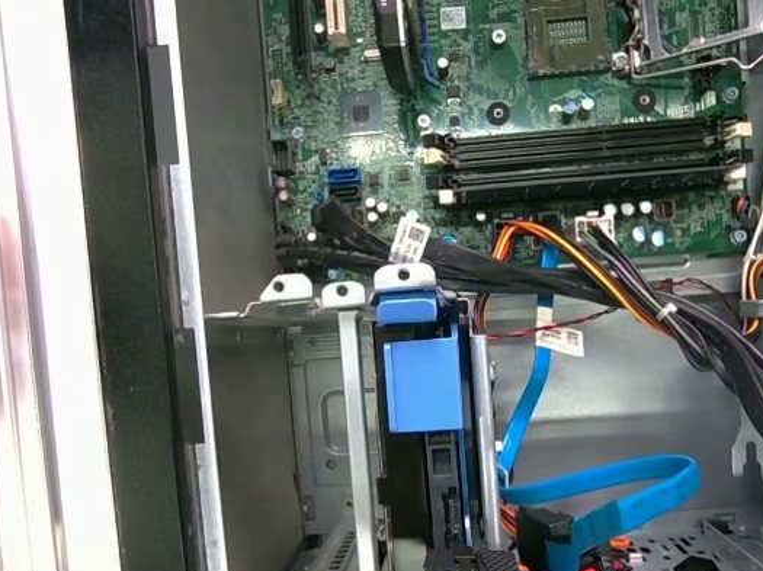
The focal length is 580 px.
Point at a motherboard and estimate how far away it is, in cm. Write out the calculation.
Location: (470, 116)
Edges: (271, 127), (747, 127)
Apparent span = 747 - 271 = 476 px
Physical span ≈ 24.1 cm
Depth = focal length * physical span / apparent span = 580 * 24.1 / 476 = 29.4 cm
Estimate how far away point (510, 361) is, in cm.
32.3
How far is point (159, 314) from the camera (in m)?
0.153
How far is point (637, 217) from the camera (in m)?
0.298
